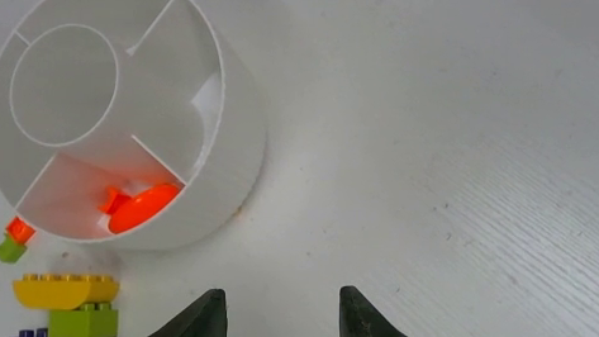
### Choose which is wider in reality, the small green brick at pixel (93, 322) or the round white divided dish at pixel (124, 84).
The round white divided dish.

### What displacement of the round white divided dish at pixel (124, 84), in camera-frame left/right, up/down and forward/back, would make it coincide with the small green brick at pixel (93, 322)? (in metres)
Left 0.052 m, down 0.128 m, forward 0.090 m.

